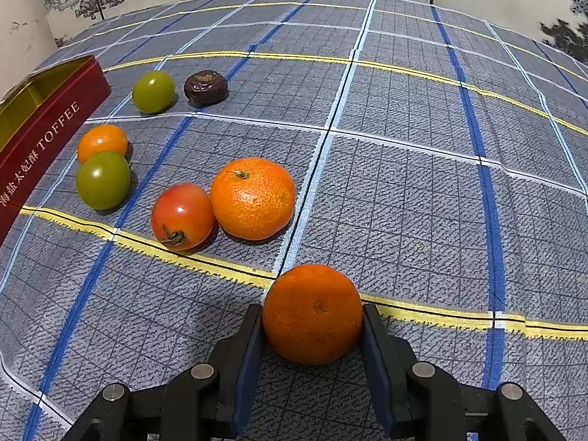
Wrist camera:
Can you estimate how wide the orange located at column 312, row 314 actually is (cm)? Roughly is fine.

4 centimetres

Which one is closer up, the counter located at column 461, row 196 or the orange located at column 312, row 314?

the orange

